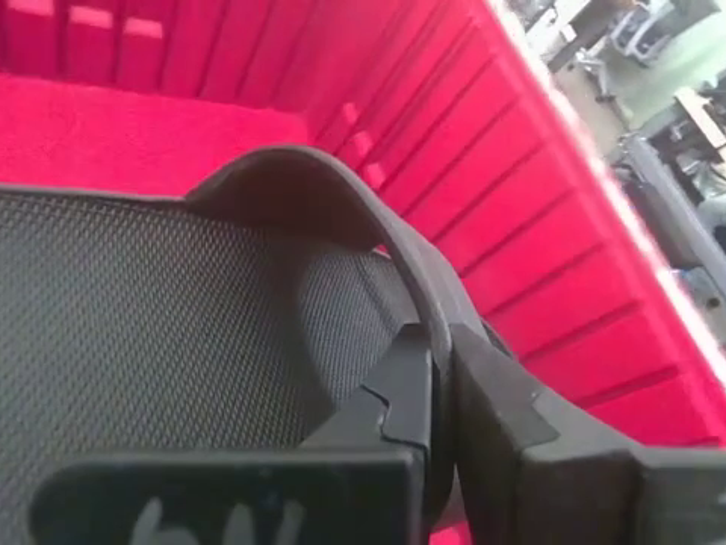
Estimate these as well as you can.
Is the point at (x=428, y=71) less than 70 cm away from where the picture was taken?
Yes
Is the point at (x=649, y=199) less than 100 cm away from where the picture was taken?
No
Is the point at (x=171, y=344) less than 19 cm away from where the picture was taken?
Yes
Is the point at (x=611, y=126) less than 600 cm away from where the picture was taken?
Yes
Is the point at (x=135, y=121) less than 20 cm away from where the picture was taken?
No
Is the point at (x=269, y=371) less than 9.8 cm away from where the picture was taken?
No
